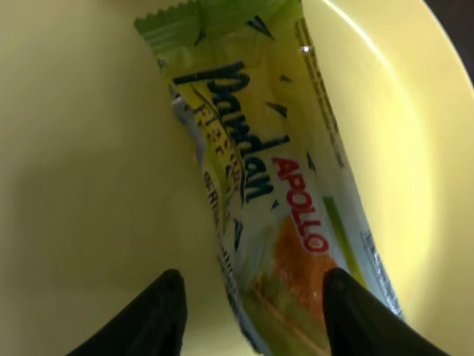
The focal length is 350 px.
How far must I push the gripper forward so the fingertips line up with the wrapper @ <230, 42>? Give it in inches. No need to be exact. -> 1 in or so.
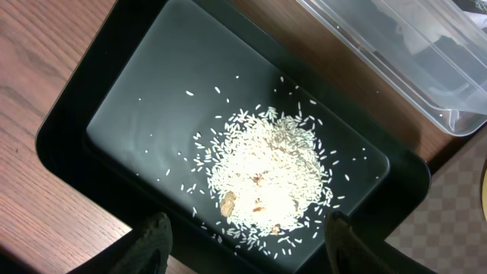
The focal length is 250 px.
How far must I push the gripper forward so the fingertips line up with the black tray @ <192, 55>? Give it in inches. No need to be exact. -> 6 in or so.
